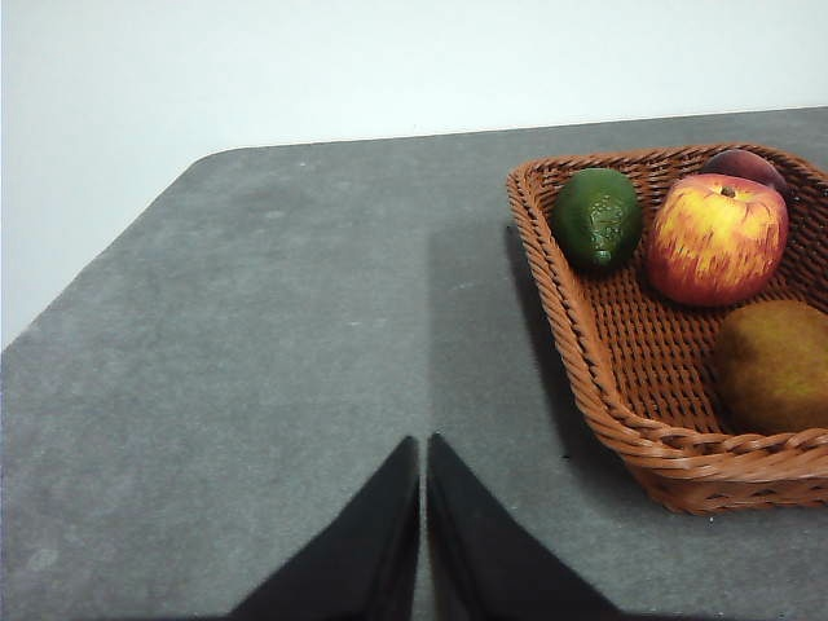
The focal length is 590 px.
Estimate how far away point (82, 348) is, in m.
0.366
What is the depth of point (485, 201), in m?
0.525
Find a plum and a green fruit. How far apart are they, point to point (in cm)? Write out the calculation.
Plum: at (744, 163), depth ≈ 36.6 cm
Green fruit: at (595, 217), depth ≈ 35.2 cm
Difference across the image ≈ 10.2 cm
Depth difference = 36.6 − 35.2 = 1.4 cm
Straight-line distance = √(difference across the image² + depth difference²) = √(10.2² + 1.4²) = 10.3 cm
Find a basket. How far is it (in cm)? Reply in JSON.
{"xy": [610, 388], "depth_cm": 21.7}
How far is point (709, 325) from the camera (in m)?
0.328
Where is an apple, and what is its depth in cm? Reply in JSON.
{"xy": [714, 239], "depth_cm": 30.3}
